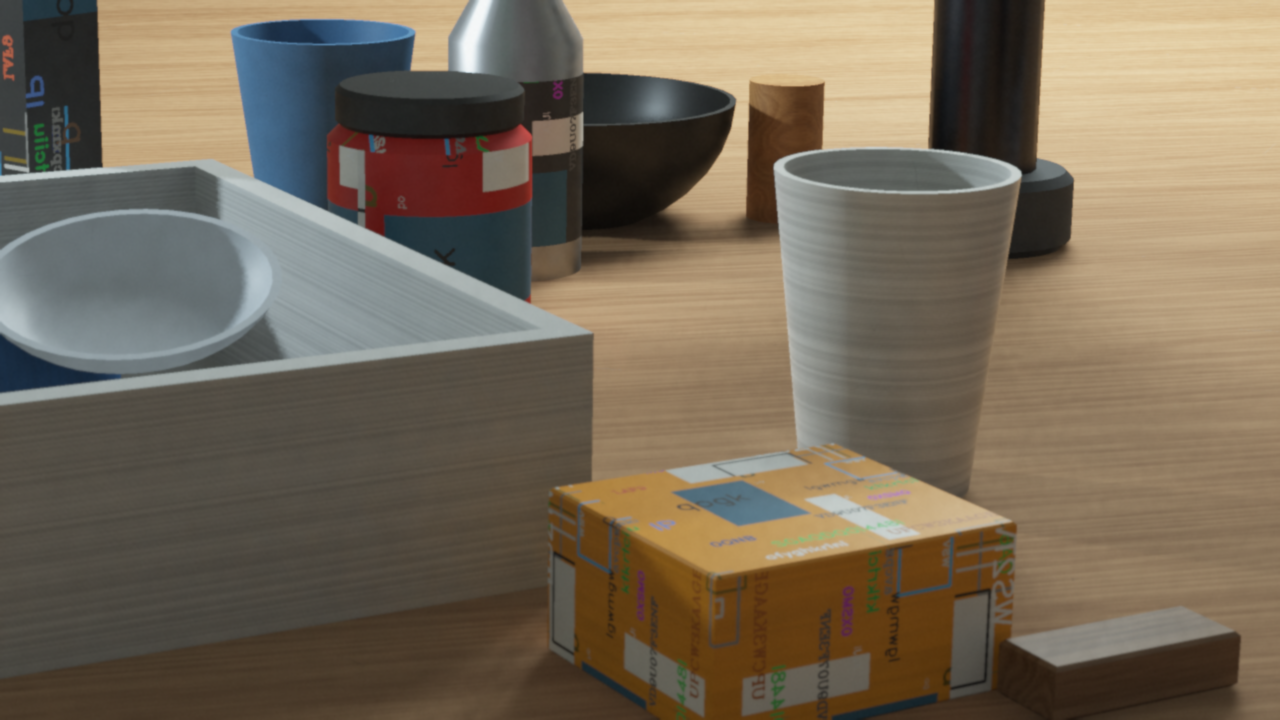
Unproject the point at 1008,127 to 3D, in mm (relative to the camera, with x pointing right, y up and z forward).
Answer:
(166, 104, 1266)

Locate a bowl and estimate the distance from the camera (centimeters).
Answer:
(134, 289), 89.4 centimeters

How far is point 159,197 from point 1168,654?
462 mm

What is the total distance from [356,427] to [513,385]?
0.05 meters

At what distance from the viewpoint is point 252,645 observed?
2.543 feet

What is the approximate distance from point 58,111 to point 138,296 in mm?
197

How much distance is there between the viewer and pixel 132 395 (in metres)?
0.75

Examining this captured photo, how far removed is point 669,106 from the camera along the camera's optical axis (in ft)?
4.55

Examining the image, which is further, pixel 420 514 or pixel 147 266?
pixel 147 266

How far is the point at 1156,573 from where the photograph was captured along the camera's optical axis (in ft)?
2.78

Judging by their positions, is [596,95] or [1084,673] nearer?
[1084,673]

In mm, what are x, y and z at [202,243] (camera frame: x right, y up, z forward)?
(-140, 37, 904)

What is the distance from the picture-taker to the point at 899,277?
2.874 feet

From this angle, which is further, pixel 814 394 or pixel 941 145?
pixel 941 145

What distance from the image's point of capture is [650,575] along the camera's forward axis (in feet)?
2.37

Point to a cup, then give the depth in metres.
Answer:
(894,300), 0.879 metres

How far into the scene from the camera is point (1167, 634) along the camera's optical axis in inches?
29.53

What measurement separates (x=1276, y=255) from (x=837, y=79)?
522 millimetres

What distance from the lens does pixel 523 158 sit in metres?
1.05
